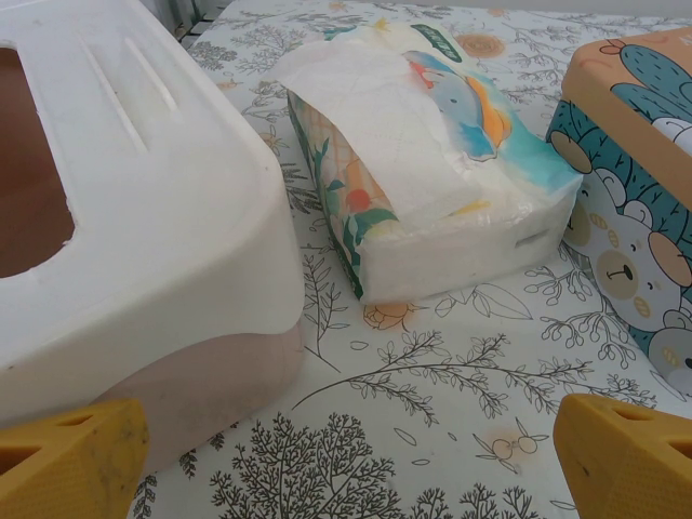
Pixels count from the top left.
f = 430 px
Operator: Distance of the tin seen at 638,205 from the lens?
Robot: approx. 15.3cm
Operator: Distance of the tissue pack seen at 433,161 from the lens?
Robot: approx. 13.9cm
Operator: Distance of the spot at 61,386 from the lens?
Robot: approx. 8.7cm
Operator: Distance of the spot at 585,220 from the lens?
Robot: approx. 18.1cm
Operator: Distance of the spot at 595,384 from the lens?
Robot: approx. 15.9cm
